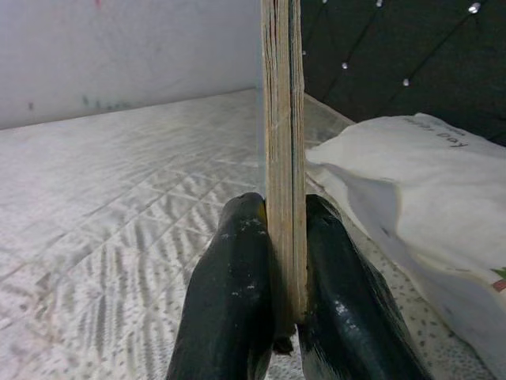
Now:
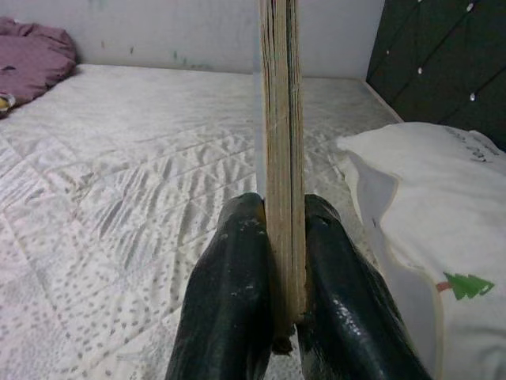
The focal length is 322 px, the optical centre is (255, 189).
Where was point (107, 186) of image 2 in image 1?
[76, 284]
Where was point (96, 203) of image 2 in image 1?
[73, 312]
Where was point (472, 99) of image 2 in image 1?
[406, 84]
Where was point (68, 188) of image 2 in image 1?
[24, 304]
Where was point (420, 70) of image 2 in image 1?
[344, 65]
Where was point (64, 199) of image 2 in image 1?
[26, 321]
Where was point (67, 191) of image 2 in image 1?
[24, 308]
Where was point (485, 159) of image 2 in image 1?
[460, 143]
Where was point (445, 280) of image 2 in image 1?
[500, 278]
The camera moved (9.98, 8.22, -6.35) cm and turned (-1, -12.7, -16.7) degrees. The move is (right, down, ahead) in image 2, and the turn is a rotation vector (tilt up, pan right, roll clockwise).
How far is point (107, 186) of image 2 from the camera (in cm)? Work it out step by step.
Match in image 1: (76, 284)
Lens distortion: small
Corrected for the turn = (76, 284) rotated by (1, 12.7, 16.7) degrees = (144, 229)
Parallax in y = 229 - 186 = 43 px
Pixels from centre = 229 - 189 = 40 px
Depth = (focal length * move down - pixels from centre * move ahead) / parallax = (322 * 8.22 - 40 * (-6.35)) / 43 = (2646.84 - (-254)) / 43 = 2900.84 / 43 = 67.5 cm
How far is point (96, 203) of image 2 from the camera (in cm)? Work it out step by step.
Match in image 1: (73, 312)
Lens distortion: small
Corrected for the turn = (73, 312) rotated by (1, 12.7, 16.7) degrees = (135, 252)
Parallax in y = 252 - 203 = 49 px
Pixels from centre = 252 - 189 = 63 px
Depth = (focal length * move down - pixels from centre * move ahead) / parallax = (322 * 8.22 - 63 * (-6.35)) / 49 = (2646.84 - (-400.05)) / 49 = 3046.89 / 49 = 62.2 cm
